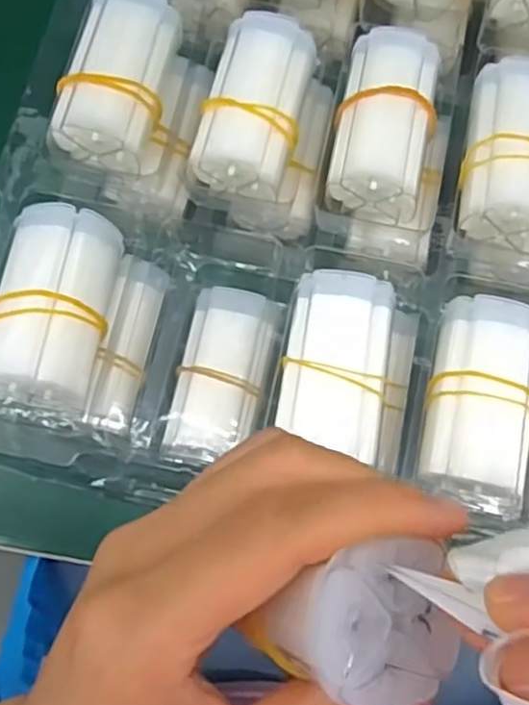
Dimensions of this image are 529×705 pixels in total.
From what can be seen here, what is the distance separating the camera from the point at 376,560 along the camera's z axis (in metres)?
0.150

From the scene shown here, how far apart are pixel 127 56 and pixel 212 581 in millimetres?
200

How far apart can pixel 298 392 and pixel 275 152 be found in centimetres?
9.2

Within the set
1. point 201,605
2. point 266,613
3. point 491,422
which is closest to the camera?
point 201,605

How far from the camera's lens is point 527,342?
0.776 ft

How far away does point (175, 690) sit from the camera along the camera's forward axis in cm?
15.1

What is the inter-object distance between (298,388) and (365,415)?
0.024 m

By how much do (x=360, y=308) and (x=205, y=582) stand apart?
0.400 feet

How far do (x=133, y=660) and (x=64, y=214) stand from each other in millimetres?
157

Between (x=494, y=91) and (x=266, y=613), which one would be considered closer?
(x=266, y=613)

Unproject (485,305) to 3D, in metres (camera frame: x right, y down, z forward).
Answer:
(0.077, -0.016, 0.240)

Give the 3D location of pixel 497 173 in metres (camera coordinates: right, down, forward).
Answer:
(0.085, -0.065, 0.249)

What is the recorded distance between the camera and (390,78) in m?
0.260

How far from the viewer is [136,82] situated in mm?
261

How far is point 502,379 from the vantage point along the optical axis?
23.2 centimetres

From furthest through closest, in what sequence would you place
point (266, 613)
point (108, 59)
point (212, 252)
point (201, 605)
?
point (212, 252)
point (108, 59)
point (266, 613)
point (201, 605)

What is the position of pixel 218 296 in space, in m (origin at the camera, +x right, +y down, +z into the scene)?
(-0.018, -0.022, 0.281)

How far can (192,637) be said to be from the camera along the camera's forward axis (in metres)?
0.146

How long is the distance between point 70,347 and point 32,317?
0.63 inches

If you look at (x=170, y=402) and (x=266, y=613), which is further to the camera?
(x=170, y=402)

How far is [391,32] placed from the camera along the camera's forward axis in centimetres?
26.6

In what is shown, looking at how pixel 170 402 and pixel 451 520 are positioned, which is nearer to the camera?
pixel 451 520

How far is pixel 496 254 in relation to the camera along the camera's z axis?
0.933ft
